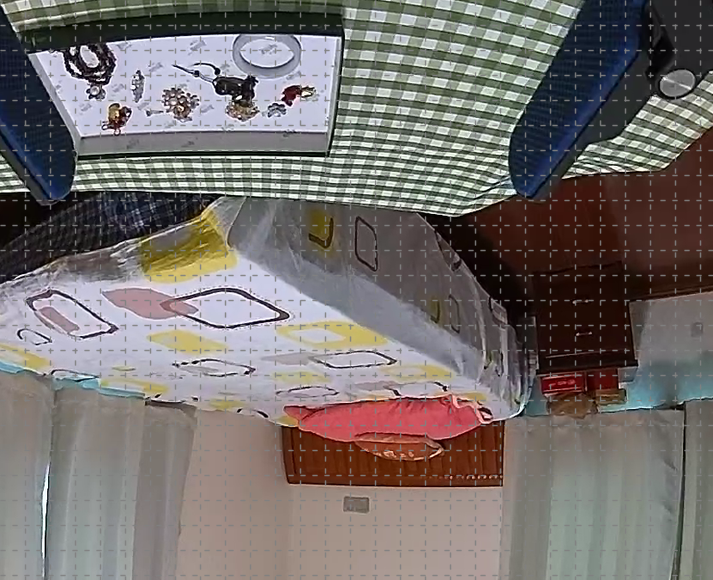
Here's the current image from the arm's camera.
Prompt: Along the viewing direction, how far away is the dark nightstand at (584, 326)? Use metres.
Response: ~2.18 m

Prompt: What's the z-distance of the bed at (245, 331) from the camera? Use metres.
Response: ~1.24 m

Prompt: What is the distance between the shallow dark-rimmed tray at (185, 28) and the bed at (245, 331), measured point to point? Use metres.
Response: ~0.89 m

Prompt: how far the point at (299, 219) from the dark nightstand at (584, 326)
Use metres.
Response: ~1.66 m

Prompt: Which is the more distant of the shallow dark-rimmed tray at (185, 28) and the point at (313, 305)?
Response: The point at (313, 305)

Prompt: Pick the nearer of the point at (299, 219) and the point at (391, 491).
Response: The point at (299, 219)

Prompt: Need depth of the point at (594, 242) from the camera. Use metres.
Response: ~2.04 m

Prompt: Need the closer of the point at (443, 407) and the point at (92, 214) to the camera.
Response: The point at (92, 214)

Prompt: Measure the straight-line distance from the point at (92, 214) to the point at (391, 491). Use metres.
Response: ~2.32 m

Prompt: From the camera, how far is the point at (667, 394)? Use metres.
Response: ~2.20 m

